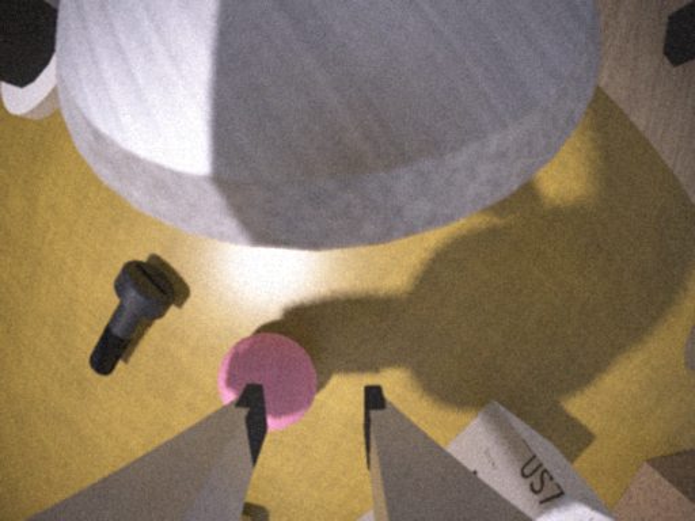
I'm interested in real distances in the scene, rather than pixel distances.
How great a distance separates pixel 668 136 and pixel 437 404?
1.684 metres

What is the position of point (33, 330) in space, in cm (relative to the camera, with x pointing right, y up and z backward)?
(-21.7, -4.8, -15.9)

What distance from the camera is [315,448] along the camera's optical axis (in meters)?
0.164

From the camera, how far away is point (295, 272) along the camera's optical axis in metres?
0.153

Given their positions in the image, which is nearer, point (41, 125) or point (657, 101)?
point (41, 125)

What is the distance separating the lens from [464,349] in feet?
0.515

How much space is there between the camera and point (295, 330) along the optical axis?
6.15 inches

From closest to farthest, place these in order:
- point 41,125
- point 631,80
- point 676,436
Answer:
1. point 41,125
2. point 676,436
3. point 631,80

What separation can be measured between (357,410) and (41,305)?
211mm

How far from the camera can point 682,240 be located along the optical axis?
150 millimetres

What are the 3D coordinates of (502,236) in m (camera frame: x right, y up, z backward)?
(0.075, 0.011, -0.151)

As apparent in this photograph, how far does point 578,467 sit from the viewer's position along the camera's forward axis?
0.167m

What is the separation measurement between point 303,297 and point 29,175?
0.203 metres

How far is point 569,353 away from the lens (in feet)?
0.517

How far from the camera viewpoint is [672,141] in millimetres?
937

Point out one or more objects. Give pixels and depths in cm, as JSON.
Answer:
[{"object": "bolt", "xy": [139, 297], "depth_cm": 12.5}, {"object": "can", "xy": [322, 109], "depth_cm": 1.7}, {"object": "ball", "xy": [276, 375], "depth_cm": 11.9}]

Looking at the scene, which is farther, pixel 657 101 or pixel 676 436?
pixel 657 101

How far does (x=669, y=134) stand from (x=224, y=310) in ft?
5.808
